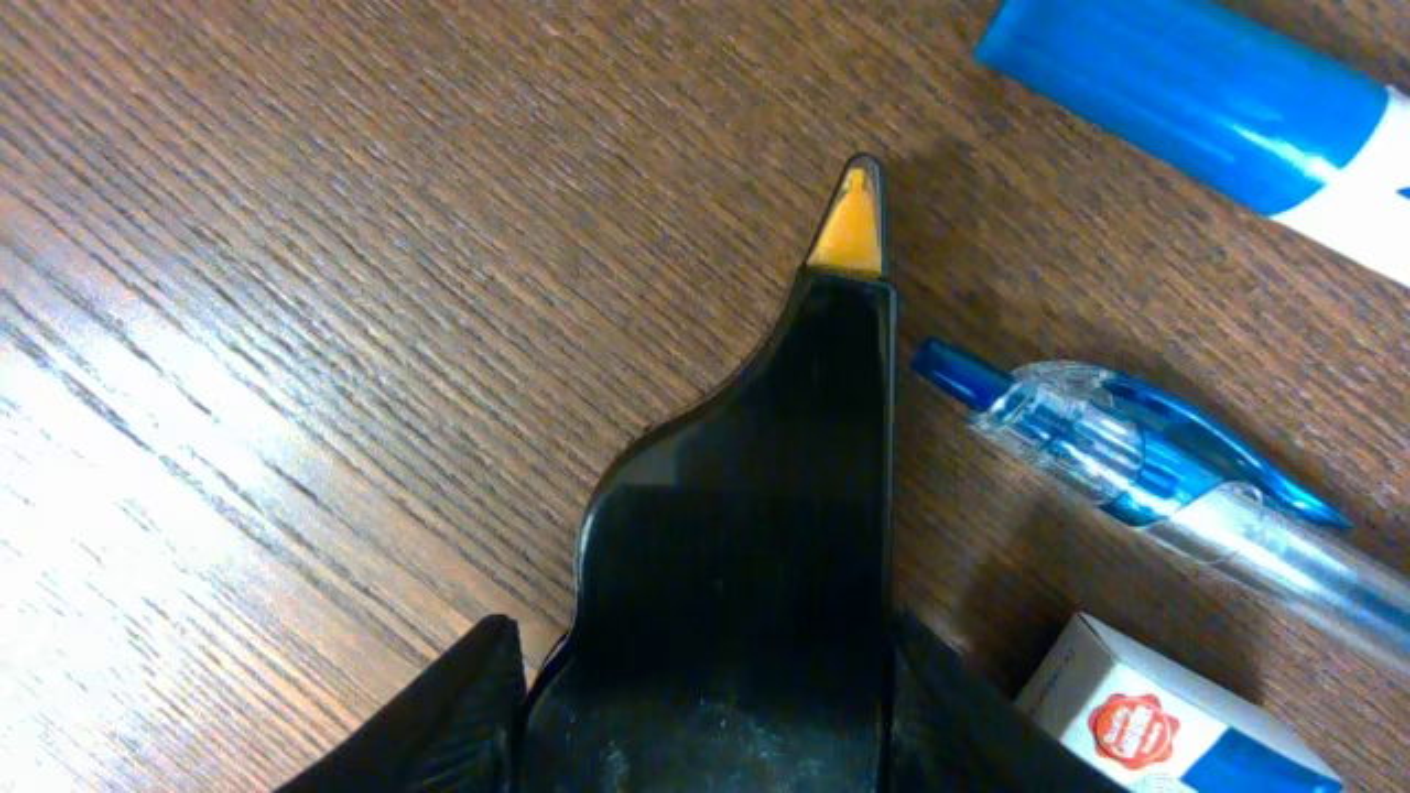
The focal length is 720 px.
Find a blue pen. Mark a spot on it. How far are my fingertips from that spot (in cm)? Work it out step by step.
Where the fingertips would meet: pixel (699, 651), depth ≈ 9.5 cm
Blue pen: pixel (1142, 454), depth ≈ 8.5 cm
Ahead = object depth - fingertip depth = 8.5 - 9.5 = -1.0 cm
Right of the fingertips ≈ 5.3 cm
Down from the fingertips ≈ -2.7 cm
Straight-line distance = √(ahead² + right² + down²) = √((-1.0)² + 5.3² + (-2.7)²) = 6.0 cm
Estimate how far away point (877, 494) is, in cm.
8.0
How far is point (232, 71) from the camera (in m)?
0.10
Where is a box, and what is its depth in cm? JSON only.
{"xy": [1173, 736], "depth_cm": 8.1}
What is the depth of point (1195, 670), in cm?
9.6
